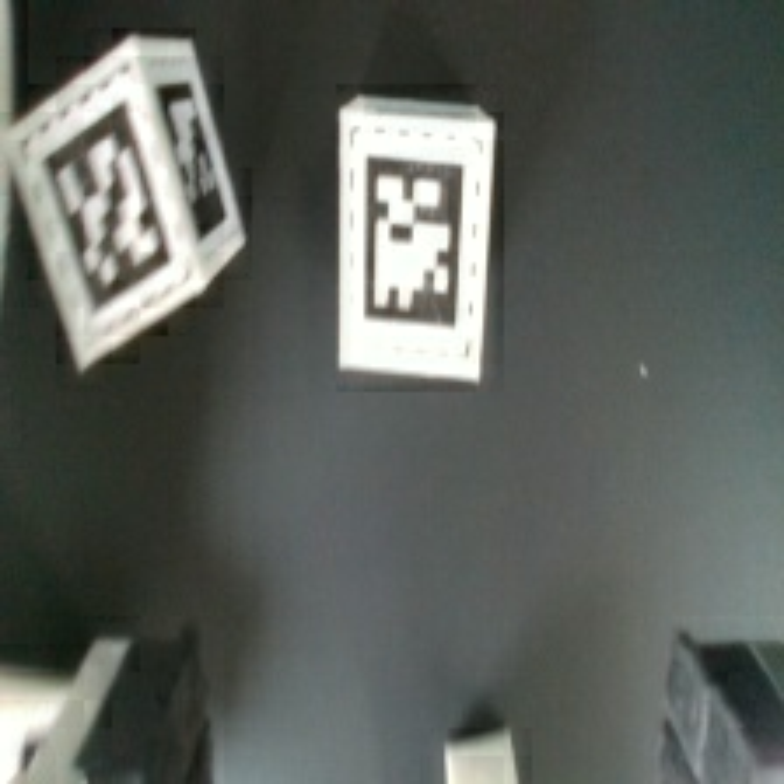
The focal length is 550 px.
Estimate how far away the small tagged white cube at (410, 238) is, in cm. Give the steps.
True span ≈ 3.1 cm
Edges: (341, 234), (487, 243)
Apparent span = √((487 - 341)² + (243 - 234)²) = 146 px
Distance = focal length × true span / apparent span = 550 × 3.1 / 146 = 11.7 cm
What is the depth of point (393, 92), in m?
0.139
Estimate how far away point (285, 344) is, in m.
0.152
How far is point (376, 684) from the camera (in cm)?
17.2
